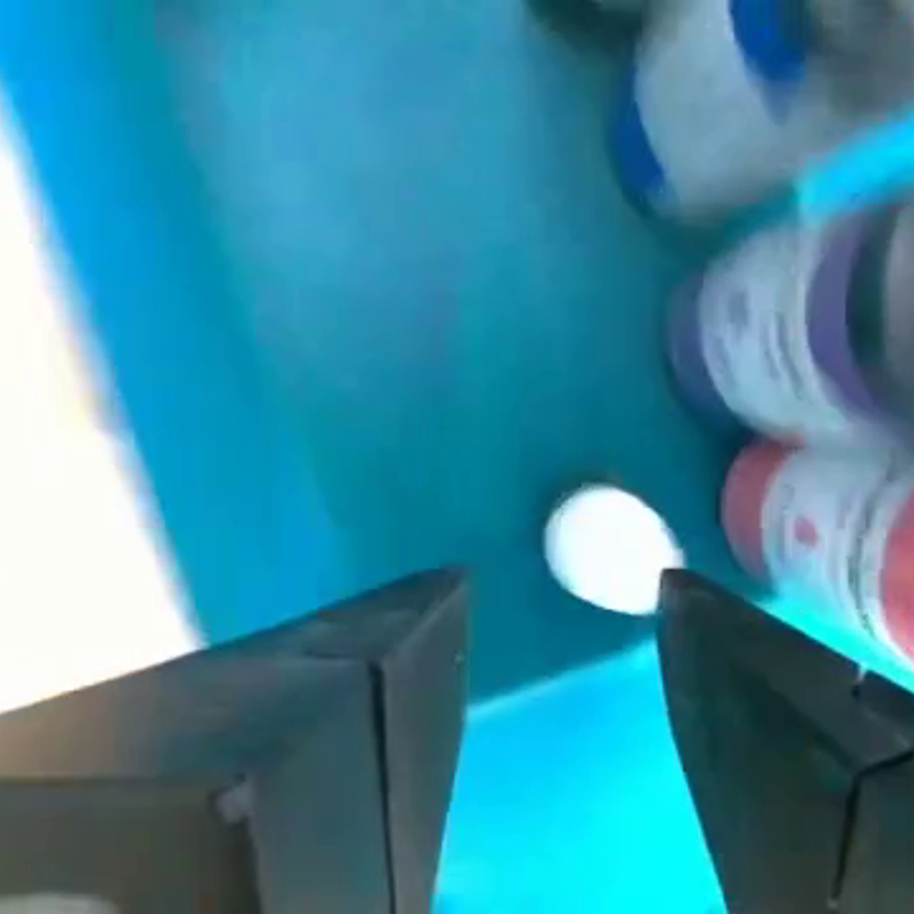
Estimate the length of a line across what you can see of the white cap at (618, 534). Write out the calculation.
True size: about 1.9 cm
Edge pixels: (581, 597), (640, 499)
Apparent size = sqrt((640 - 581)^2 + (597 - 499)^2) = 114 px
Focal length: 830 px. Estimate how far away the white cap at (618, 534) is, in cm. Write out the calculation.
Depth = focal length * true size / apparent size = 830 * 1.9 / 114 = 13.8 cm
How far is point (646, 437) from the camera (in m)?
0.153
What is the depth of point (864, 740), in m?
0.062
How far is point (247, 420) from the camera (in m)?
0.146
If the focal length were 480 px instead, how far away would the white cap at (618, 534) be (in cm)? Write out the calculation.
Depth = focal length * true size / apparent size = 480 * 1.9 / 114 = 8.0 cm
